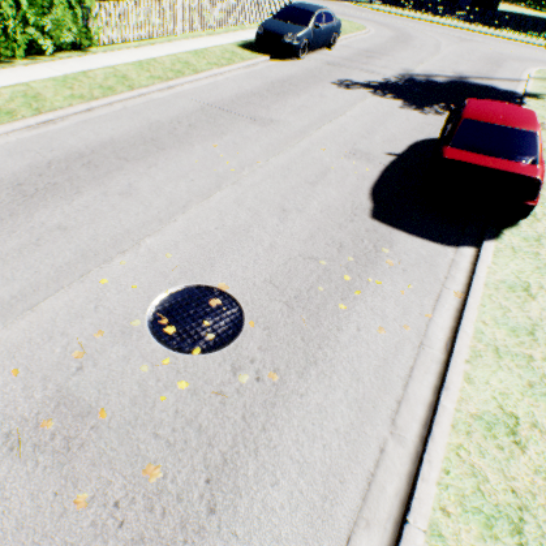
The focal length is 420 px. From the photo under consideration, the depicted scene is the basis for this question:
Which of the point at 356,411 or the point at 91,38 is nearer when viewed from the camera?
the point at 356,411

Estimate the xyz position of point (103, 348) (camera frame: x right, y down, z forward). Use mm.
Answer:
(-1820, 799, 4548)

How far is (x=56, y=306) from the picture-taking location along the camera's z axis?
4905 millimetres

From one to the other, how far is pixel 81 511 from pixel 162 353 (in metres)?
1.60

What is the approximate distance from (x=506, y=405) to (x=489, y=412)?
25 centimetres

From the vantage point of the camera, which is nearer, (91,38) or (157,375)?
(157,375)

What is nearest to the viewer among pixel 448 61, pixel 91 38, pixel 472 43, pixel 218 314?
pixel 218 314

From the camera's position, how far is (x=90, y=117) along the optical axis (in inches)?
361

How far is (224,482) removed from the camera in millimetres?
3680

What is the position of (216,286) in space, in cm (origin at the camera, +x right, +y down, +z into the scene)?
(-74, 16, 552)

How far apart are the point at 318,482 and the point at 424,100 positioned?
13381mm

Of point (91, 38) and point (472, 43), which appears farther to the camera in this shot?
point (472, 43)

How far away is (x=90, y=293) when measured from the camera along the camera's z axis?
5.13 meters

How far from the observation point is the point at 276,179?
804 cm

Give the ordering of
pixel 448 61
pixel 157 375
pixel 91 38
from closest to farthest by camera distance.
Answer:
pixel 157 375
pixel 91 38
pixel 448 61

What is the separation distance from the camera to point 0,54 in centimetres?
1171

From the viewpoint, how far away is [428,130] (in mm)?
11425

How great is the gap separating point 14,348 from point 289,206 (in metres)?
4.61

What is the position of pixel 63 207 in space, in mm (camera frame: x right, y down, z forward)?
(-3228, -1022, 6412)

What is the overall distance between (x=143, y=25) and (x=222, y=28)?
4898 millimetres

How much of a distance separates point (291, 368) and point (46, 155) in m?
6.16

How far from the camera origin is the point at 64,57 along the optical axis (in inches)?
467

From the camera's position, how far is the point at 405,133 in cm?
1101
